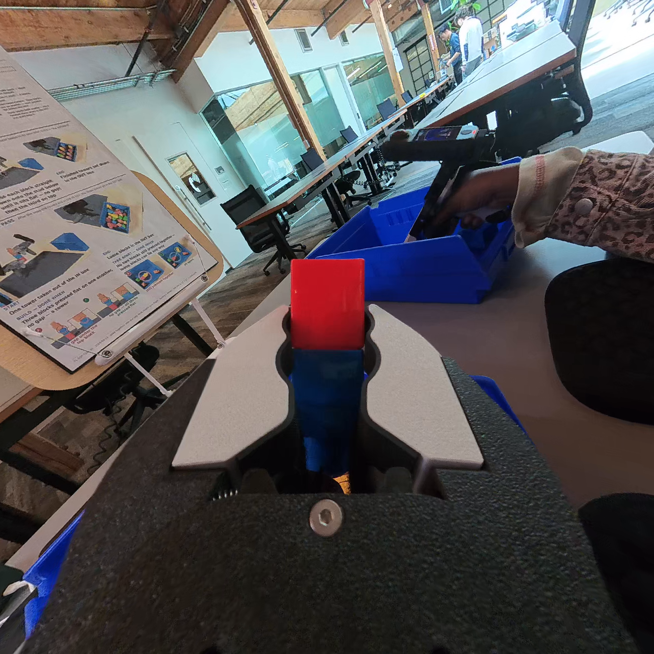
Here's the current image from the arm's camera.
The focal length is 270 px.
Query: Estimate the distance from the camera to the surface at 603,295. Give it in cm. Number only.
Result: 24.7
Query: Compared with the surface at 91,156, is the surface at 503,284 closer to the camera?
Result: yep
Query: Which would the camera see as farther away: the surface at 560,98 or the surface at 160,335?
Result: surface at 160,335
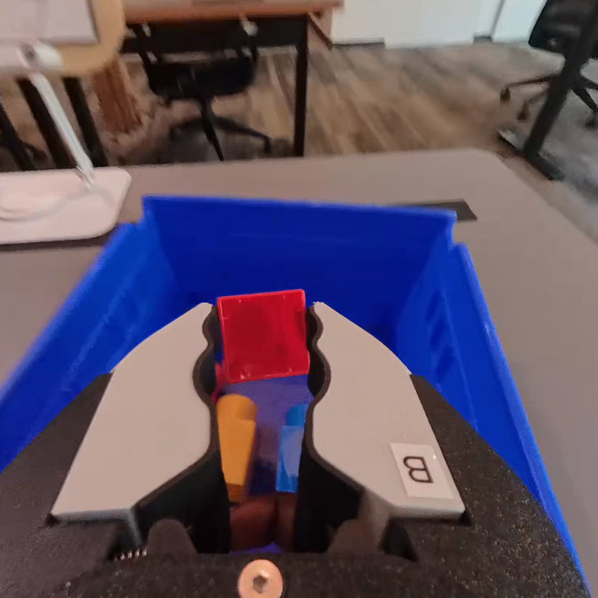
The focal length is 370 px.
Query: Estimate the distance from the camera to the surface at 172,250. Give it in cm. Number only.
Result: 28.1
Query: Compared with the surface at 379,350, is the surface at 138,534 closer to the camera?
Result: yep
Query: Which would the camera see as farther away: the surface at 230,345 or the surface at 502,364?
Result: surface at 502,364
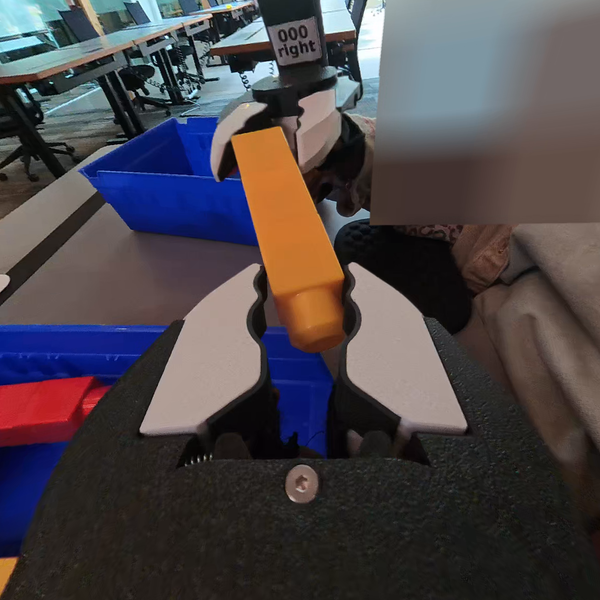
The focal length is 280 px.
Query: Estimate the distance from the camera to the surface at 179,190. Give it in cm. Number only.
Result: 34.2
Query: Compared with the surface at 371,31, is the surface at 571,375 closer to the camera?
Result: yep
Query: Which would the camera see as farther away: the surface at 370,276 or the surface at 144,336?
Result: surface at 144,336
